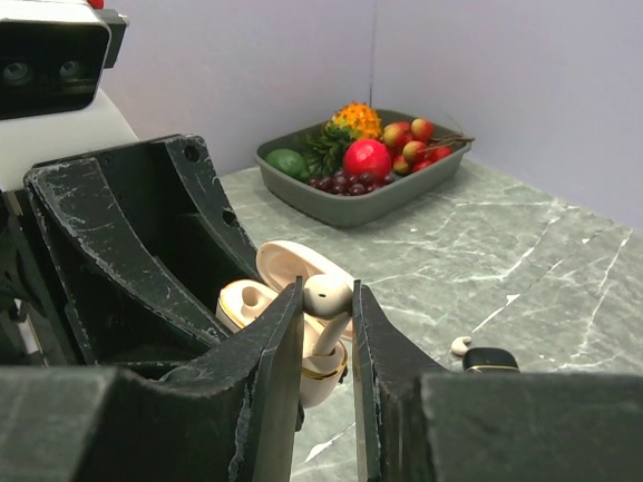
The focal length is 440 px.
Question: Is the spot at pixel (67, 130) nearer to the point the photo was taken from than the spot at pixel (476, 76)? (yes/no)
Answer: yes

Question: Guess how far the spot at pixel (331, 364) is from the lens. Report lengths in centimeters.
Answer: 15.3 cm

Question: Looking at this photo, what's the depth of the spot at pixel (445, 292) in centimeters?
Answer: 53.4 cm

Question: Judging by depth only, is the spot at pixel (562, 87) nearer to the viewer than the spot at pixel (292, 278)? (yes/no)
Answer: no

Question: Give me the depth of the spot at pixel (285, 407). Report lengths in centimeters.
Answer: 9.4 cm

Question: How far are the spot at pixel (285, 407) and the spot at pixel (292, 278) from each other in centimeters?
Answer: 8.0 cm

